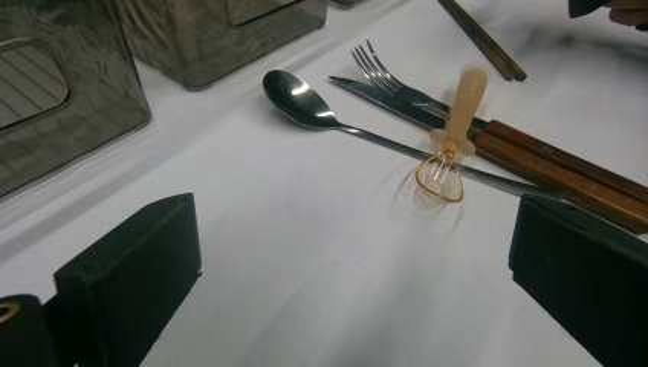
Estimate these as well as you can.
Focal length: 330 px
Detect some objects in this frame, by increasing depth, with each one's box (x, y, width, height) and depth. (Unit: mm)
- transparent gray plastic bin: [0, 0, 150, 196], 149 mm
- knife with wooden handle: [330, 76, 318, 158], 177 mm
- transparent gray plastic bin: [116, 0, 213, 90], 197 mm
- metal spoon: [263, 70, 293, 129], 199 mm
- wooden chopstick: [439, 0, 88, 81], 283 mm

